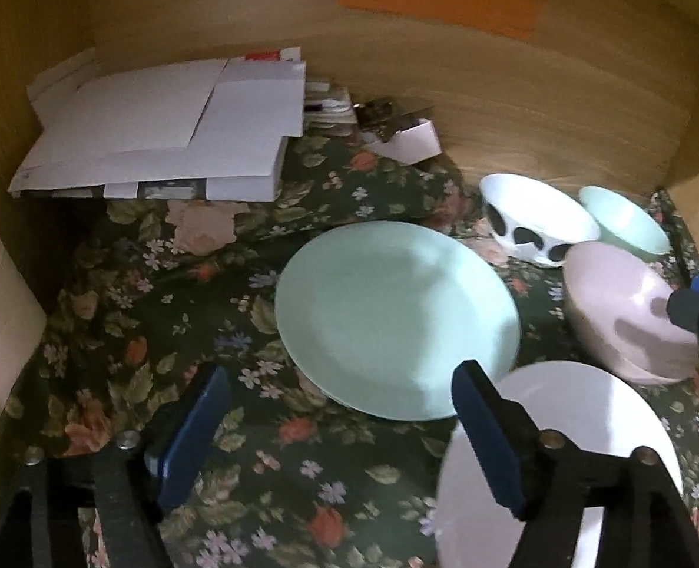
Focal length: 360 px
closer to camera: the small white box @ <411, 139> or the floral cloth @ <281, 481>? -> The floral cloth
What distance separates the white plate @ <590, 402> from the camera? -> Approx. 20.1 cm
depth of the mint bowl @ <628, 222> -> Approx. 38.6 cm
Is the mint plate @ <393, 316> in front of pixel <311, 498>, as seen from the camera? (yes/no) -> No
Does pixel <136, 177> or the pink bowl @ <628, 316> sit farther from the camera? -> The pink bowl @ <628, 316>
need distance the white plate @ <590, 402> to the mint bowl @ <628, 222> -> Approx. 33.2 cm
